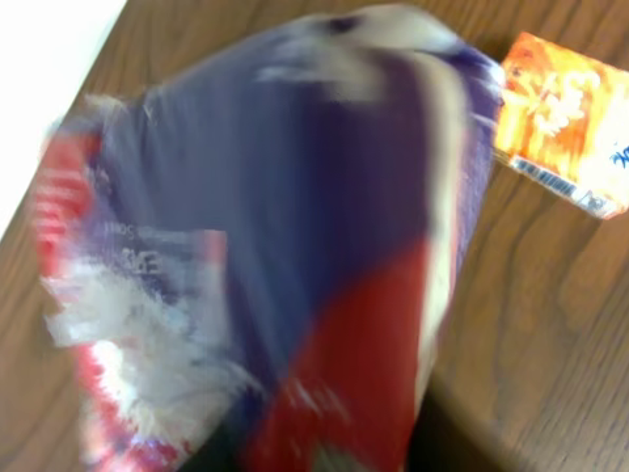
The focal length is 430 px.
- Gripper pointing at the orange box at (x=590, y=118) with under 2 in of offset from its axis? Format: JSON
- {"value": false}
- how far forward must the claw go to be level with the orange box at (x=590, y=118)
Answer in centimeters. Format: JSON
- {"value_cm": 10.3}
